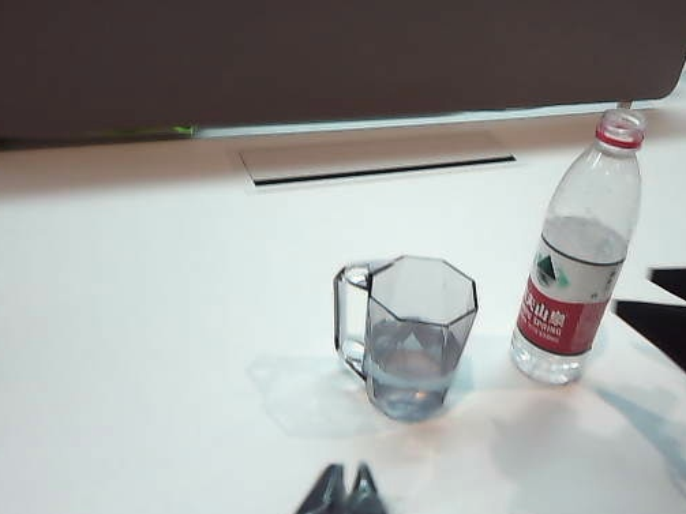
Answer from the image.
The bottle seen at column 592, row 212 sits 44.7 cm from the camera.
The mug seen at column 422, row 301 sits 47.7 cm from the camera.
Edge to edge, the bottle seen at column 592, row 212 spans 6.3 cm.
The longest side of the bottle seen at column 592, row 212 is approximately 22.9 cm.
